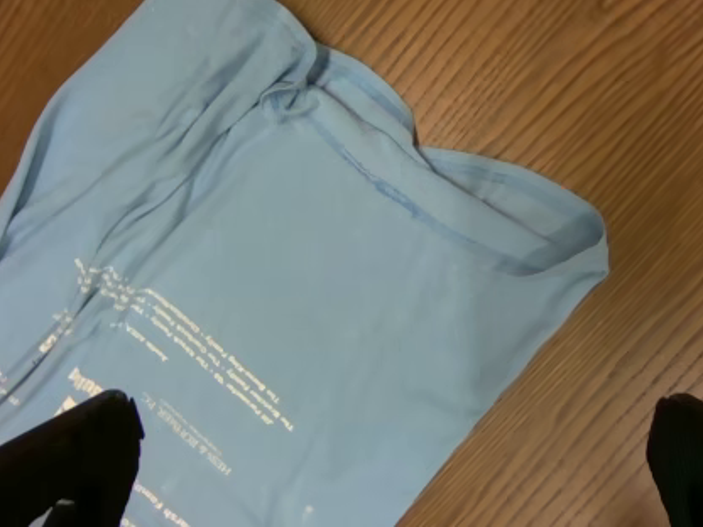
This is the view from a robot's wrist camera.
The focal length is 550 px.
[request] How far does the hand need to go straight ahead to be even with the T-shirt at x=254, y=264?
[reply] ~0.285 m
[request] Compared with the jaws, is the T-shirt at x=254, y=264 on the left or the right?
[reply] Left
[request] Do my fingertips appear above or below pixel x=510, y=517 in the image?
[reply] Above
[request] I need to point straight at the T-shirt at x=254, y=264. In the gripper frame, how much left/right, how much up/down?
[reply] 0.106 m left, 0.127 m down
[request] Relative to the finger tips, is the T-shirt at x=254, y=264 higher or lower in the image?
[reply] Higher
